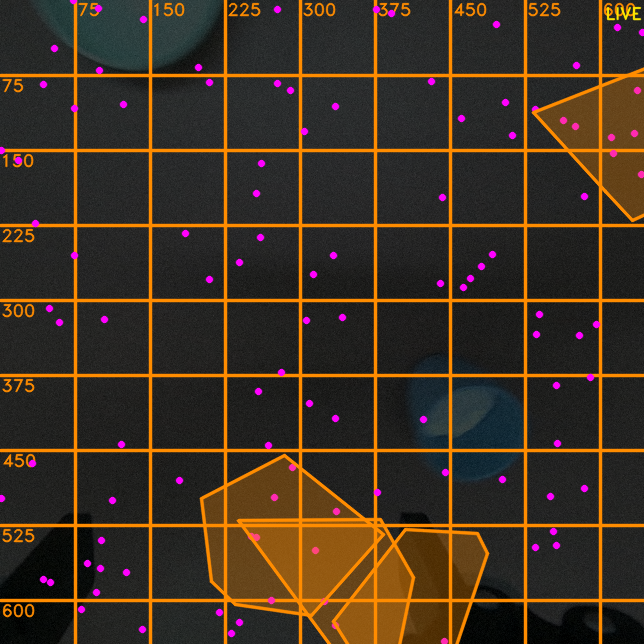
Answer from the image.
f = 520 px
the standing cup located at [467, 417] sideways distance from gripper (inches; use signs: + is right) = 6.5
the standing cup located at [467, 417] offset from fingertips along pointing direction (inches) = 10.4
